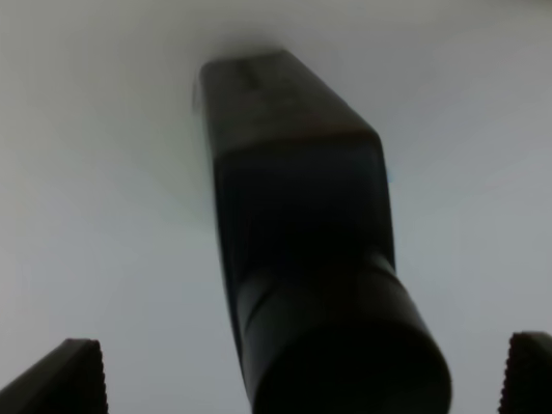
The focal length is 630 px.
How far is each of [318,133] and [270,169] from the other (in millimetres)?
13

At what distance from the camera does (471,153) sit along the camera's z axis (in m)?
0.252

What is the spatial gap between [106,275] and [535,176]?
0.179m

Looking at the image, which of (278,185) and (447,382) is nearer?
(447,382)

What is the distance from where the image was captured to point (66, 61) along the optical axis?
0.704 feet

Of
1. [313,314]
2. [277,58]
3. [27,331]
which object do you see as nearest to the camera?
[313,314]

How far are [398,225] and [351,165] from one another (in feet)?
0.457

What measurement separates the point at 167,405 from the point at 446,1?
0.201 metres

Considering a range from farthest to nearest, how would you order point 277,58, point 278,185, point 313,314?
point 277,58 > point 278,185 > point 313,314

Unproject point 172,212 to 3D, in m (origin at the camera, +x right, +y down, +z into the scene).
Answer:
(-0.040, 0.002, 0.243)

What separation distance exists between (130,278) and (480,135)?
0.150 metres

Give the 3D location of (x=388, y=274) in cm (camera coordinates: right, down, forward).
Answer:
(2.1, 1.3, 12.0)

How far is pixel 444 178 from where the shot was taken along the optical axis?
0.837ft

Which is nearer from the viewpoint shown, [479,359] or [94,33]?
[94,33]

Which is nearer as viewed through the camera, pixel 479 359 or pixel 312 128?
pixel 312 128

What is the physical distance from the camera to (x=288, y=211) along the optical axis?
128 millimetres

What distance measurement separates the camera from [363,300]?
0.106 metres

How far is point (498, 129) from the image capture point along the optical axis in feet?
0.819

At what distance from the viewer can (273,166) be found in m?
0.126

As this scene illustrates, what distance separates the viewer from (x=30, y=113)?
22.0 centimetres

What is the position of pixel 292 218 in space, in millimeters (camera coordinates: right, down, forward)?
(3, 2, 128)

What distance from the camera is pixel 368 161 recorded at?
0.128 m

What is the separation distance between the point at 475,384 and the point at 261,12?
203 millimetres
